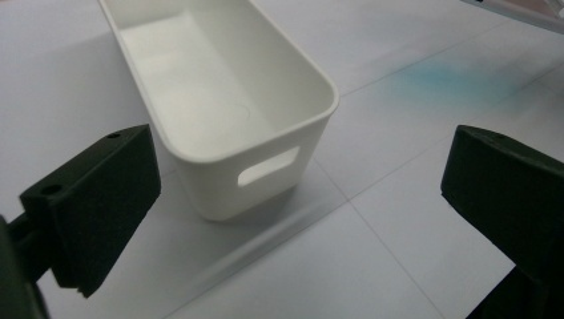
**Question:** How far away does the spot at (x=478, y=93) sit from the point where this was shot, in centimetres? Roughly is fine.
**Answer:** 32

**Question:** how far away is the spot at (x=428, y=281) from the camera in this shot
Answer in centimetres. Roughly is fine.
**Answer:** 20

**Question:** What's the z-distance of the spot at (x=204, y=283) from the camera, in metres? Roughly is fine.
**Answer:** 0.19

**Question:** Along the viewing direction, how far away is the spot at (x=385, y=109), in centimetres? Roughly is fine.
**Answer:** 29

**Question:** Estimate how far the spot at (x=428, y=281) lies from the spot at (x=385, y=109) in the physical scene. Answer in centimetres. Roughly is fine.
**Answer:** 16

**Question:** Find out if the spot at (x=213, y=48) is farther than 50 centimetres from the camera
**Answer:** nope

